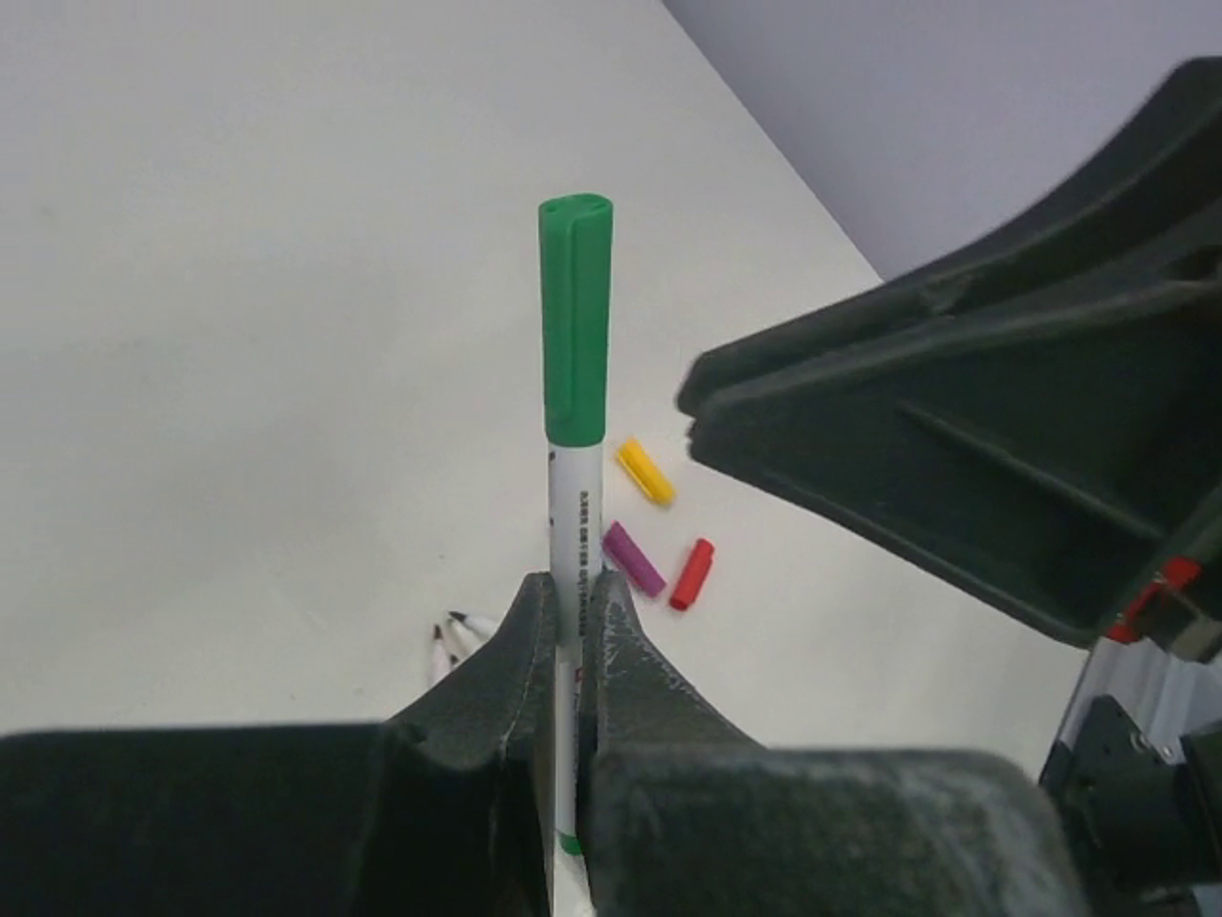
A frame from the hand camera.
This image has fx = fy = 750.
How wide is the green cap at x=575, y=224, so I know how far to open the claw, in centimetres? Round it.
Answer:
1
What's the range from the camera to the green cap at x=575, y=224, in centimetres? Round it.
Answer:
12
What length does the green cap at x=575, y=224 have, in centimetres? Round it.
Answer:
4
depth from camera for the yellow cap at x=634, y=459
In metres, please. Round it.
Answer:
0.41
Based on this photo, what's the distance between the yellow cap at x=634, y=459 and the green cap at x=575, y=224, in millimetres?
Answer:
293
